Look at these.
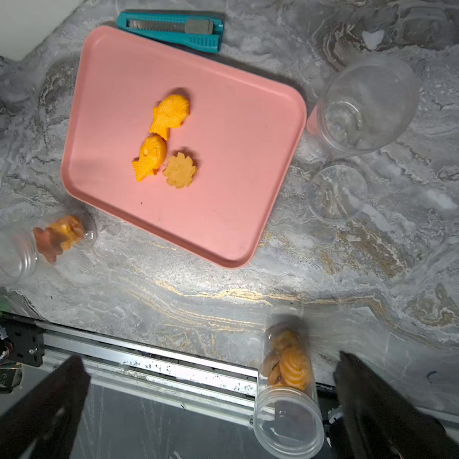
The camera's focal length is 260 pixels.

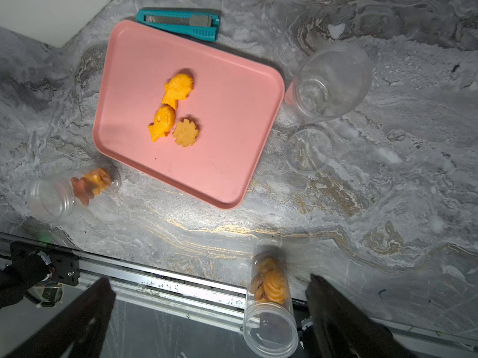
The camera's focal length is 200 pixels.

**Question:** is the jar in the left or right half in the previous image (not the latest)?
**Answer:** Left

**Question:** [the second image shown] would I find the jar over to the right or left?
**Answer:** Left

